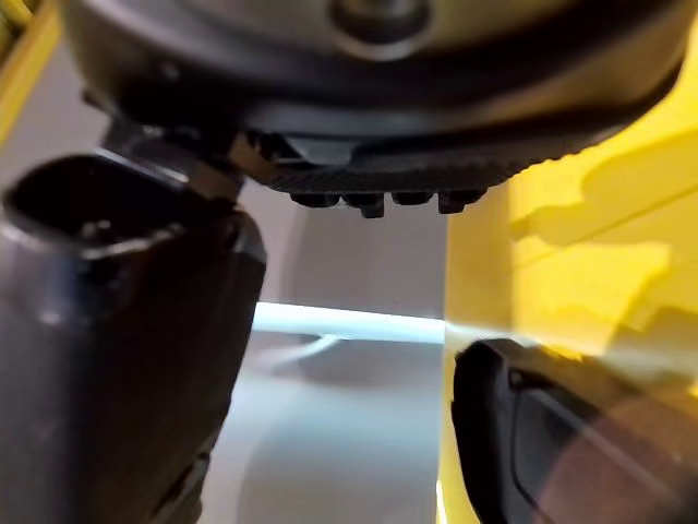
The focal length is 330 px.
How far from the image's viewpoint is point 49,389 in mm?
44

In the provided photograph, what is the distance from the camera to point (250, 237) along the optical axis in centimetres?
6.9

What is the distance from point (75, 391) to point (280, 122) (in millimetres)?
49

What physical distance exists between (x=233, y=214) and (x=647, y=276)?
0.231m

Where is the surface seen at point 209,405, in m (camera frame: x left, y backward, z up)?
(0.034, -0.076, -0.032)

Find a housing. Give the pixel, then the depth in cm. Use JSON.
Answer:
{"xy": [556, 437], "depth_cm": 16.7}

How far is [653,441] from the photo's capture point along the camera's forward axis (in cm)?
11.4

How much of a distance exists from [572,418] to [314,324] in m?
0.694

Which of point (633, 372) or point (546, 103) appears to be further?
point (633, 372)

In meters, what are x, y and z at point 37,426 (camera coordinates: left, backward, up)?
(0.046, -0.045, -0.023)

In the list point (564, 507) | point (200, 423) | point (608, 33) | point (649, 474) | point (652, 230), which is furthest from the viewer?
point (652, 230)

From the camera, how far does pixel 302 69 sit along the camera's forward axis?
4.4 centimetres

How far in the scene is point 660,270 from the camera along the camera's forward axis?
0.605 ft

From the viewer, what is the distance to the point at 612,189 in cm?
21.6

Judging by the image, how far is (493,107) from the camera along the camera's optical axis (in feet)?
0.157

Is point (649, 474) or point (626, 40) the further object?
point (649, 474)

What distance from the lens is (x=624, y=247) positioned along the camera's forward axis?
0.671 ft

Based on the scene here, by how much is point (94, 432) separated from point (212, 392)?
26 mm
